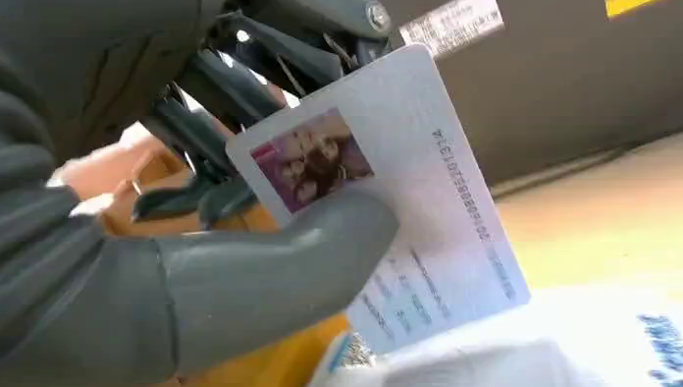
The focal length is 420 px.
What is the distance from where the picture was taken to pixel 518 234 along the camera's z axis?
0.272 m

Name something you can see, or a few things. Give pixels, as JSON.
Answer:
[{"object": "card", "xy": [392, 195]}]

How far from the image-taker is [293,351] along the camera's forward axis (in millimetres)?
170

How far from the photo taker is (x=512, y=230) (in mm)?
283

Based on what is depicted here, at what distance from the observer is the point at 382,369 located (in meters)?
0.152

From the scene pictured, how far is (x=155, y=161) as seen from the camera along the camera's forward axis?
0.258 m

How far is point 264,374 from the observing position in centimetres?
15.6
